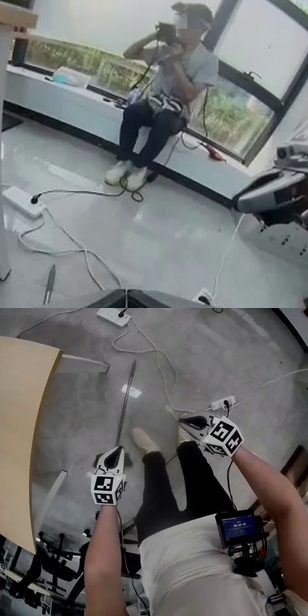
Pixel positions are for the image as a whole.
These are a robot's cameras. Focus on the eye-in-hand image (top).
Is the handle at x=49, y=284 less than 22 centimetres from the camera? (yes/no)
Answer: no
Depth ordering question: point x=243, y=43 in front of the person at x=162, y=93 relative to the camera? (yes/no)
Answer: no
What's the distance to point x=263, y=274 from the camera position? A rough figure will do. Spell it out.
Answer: one hundred seven centimetres
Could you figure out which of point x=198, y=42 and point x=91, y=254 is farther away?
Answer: point x=198, y=42
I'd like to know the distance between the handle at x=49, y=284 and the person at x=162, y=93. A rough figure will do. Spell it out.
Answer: one hundred twenty centimetres
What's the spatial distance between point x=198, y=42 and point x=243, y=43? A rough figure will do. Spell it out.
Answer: sixty centimetres
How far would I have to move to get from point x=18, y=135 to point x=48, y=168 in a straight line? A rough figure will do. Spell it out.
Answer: forty-seven centimetres
